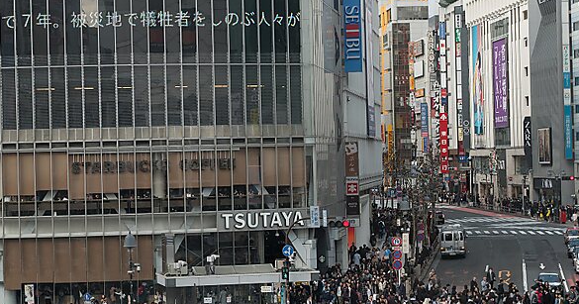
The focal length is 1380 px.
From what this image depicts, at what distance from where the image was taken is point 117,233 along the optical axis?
203 ft

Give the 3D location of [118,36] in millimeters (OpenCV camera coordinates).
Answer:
(-7724, -5223, 61895)

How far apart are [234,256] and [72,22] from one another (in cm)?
1302

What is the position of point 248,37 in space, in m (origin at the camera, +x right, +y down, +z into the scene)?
(-1.88, -5.32, 63.71)

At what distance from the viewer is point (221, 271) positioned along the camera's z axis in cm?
5143

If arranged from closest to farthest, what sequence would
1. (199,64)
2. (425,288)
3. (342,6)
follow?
1. (425,288)
2. (199,64)
3. (342,6)

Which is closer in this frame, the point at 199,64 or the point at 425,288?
the point at 425,288

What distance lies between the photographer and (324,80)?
6893 cm

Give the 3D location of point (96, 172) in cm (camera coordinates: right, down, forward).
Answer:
(-873, 94, 6205)

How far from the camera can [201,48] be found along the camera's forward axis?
6296 cm

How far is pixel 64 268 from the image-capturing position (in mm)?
61524

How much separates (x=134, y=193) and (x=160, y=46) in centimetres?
680

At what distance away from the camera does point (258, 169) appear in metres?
64.2

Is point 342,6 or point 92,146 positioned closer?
point 92,146

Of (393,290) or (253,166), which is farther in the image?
(253,166)

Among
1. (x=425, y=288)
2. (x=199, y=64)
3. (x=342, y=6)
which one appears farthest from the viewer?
(x=342, y=6)

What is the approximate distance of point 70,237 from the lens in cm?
6159

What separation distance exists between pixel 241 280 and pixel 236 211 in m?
12.7

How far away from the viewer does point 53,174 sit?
2435 inches

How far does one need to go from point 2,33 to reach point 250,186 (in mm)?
13354

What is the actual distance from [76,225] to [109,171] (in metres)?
2.83

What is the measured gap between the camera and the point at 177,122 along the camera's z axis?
6288cm

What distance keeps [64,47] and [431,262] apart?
2655 cm
